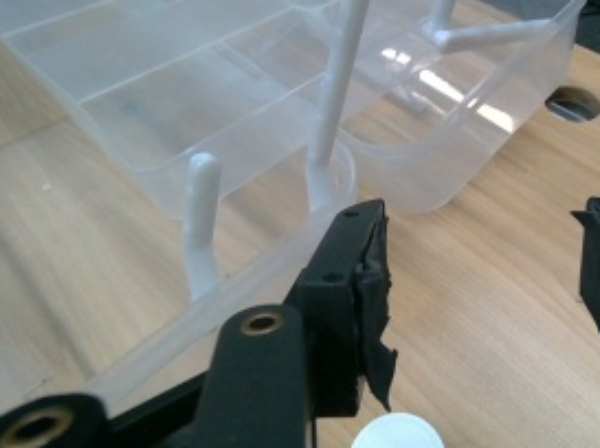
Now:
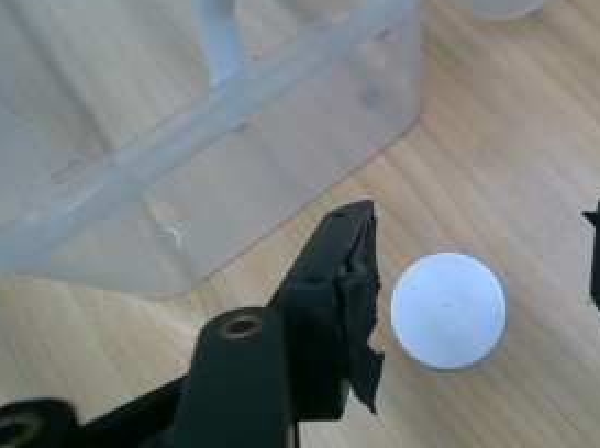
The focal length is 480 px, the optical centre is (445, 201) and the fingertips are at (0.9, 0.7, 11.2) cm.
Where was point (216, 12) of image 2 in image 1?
[199, 247]
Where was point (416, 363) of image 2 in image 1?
out of view
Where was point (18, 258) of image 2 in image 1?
out of view
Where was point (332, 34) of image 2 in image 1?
[294, 243]
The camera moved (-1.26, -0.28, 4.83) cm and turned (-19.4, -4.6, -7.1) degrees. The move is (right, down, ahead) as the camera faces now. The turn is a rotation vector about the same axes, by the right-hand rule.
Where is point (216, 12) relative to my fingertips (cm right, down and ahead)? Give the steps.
In image 1: (199, 247)
Lens distortion: small
With the camera's turn undone = (199, 247) rotated by (19.4, 4.6, 7.1) degrees = (245, 55)
Disparity in y = 55 - 12 = 43 px
Pixels from centre = 55 - 201 = -146 px
Depth = (focal length * move down - pixels from centre * move ahead) / disparity = (480 * (-0.28) - (-146) * 4.83) / 43 = (-134.4 - (-705.18)) / 43 = 570.78 / 43 = 13.3 cm
Right of the camera = (x - centre x) * depth / focal length = (216 - 445) * 13.3 / 480 = -6.3 cm
Down from the camera = (y - centre y) * depth / focal length = (12 - 201) * 13.3 / 480 = -5.2 cm
From the fingertips = (right, down, depth) - fingertips = (-6.3, -5.2, 13.3) - (0.9, 0.7, 11.2) = (-7.2, -5.9, 2.1) cm
Between the fingers? no
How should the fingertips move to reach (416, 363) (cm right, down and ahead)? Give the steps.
In image 1: out of view, so can't triangulate
Depth ~ 20.7 cm
Right of the camera = (x - centre x) * depth / focal length = (416 - 445) * 20.7 / 480 = -1.3 cm
Down from the camera = (y - centre y) * depth / focal length = (363 - 201) * 20.7 / 480 = 7.0 cm
From the fingertips = (right, down, depth) - fingertips = (-1.3, 7.0, 20.7) - (0.9, 0.7, 11.2) = (-2.2, 6.3, 9.5) cm
Between the fingers? no
